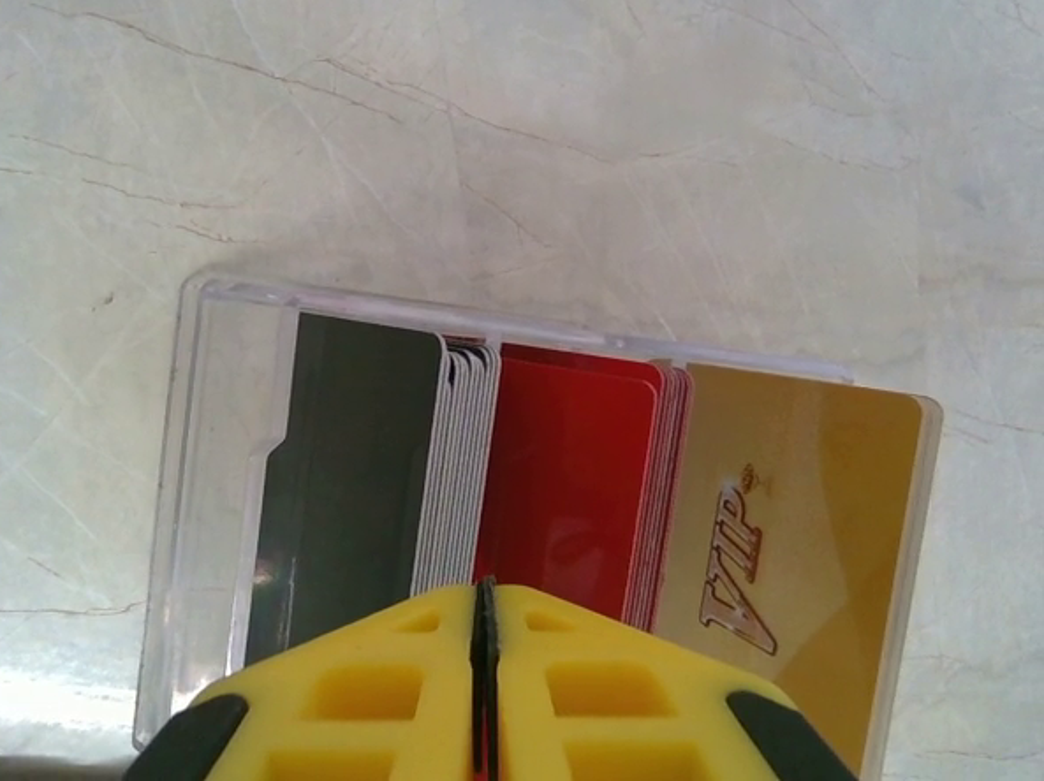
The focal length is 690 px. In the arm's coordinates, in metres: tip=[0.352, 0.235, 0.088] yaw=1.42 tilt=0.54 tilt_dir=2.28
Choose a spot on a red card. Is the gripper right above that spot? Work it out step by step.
Red card: pixel (573, 430)
Spot straight below the gripper: (441, 576)
Offset right in the image ≈ 0.025 m
Offset up in the image ≈ 0.021 m
Image right, in the arm's axes = (cos(yaw), sin(yaw)) = (cos(1.42), sin(1.42)) = (0.150, 0.989)
Image up, in the arm's axes = (-sin(yaw), cos(yaw)) = (-0.989, 0.150)
Move = offset right × image right + offset up × image up = 0.025 × (0.150, 0.989) + 0.021 × (-0.989, 0.150) = (-0.017, 0.028) m
Goal = tip + move = (0.352, 0.235) + (-0.017, 0.028) = (0.335, 0.263) m
Length of the move = √((-0.017)² + 0.028²) = 0.033 m
Lined up (within 0.02 m)? 0.033 ≥ 0.02, so no
